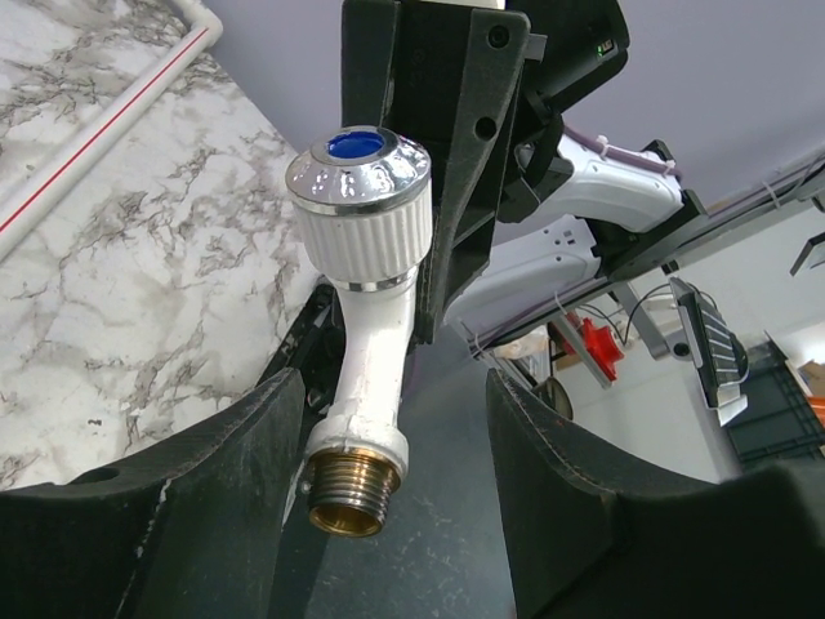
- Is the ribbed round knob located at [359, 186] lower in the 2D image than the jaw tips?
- No
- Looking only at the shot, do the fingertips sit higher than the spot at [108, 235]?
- No
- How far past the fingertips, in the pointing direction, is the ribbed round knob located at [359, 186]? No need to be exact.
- About 2 cm
